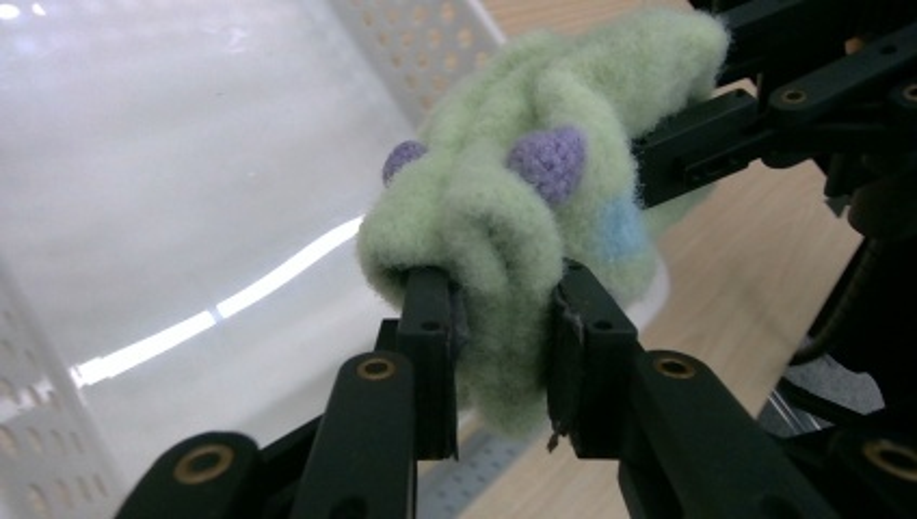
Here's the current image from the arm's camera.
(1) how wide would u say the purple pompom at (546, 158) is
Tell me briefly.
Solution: I'd put it at 1.3 centimeters.
